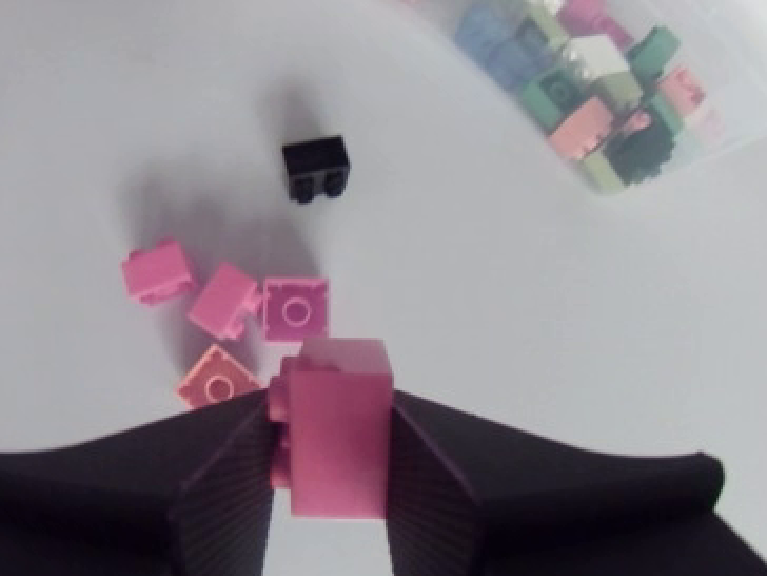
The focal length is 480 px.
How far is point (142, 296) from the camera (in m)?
0.23
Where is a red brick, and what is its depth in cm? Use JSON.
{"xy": [336, 433], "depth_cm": 8.8}
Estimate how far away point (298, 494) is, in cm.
8.8
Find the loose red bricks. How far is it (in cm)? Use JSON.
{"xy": [224, 300], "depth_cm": 21.5}
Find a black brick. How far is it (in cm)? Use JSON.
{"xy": [319, 167], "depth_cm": 23.2}
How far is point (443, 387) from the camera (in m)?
0.24
